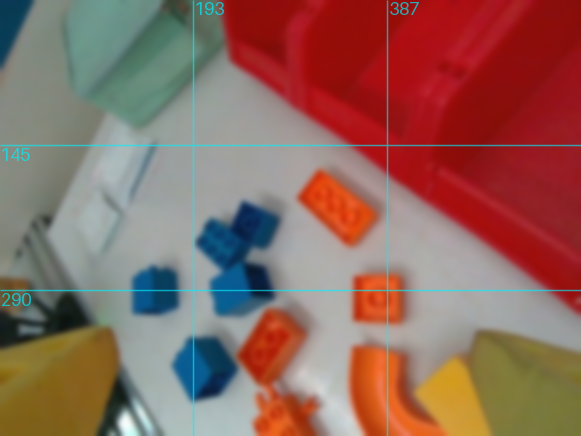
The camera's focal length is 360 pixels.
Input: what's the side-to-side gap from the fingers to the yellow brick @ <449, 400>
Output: 3.2 in to the right
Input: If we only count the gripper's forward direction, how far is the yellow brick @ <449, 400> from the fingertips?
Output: Around 2.1 in
